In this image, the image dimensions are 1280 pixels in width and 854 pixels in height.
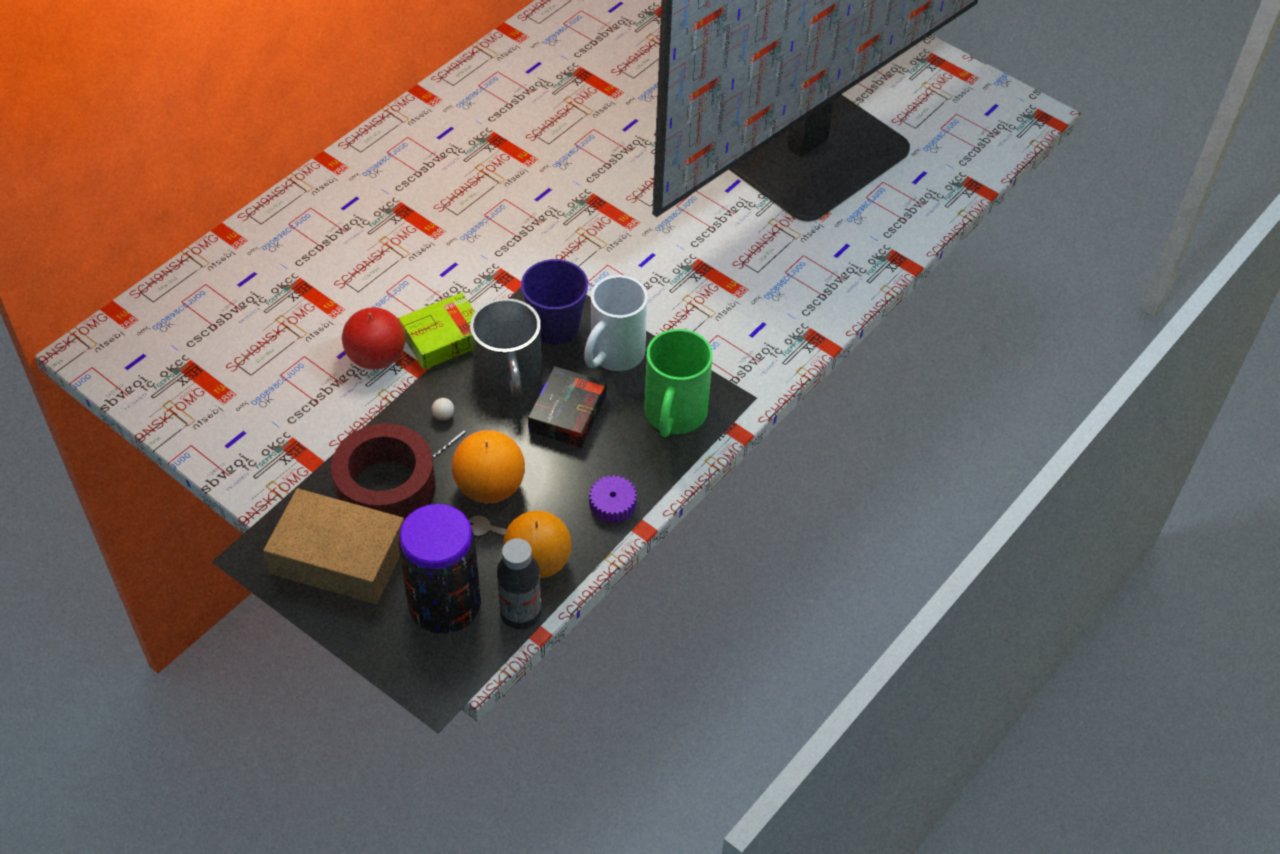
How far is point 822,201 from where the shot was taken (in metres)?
2.206

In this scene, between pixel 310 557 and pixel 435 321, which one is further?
pixel 435 321

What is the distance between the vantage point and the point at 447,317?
2.040 metres

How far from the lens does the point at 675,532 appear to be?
2.821 meters

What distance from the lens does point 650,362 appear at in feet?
6.265

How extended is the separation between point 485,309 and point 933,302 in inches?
54.21

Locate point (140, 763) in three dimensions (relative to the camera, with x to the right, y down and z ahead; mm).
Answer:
(-759, 511, 2541)

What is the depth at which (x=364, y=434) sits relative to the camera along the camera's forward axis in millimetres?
1905

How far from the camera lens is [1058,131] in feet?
7.593

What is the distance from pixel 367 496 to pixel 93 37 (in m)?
0.585

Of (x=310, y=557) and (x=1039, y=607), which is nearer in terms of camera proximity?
(x=310, y=557)

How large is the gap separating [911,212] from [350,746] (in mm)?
1171

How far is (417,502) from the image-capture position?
6.148 feet

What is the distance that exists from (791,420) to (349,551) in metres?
1.309

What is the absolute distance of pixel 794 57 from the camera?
2.063 meters

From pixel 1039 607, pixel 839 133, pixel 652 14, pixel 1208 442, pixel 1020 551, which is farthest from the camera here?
pixel 1208 442

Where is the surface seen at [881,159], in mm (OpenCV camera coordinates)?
(326, -361, 2257)
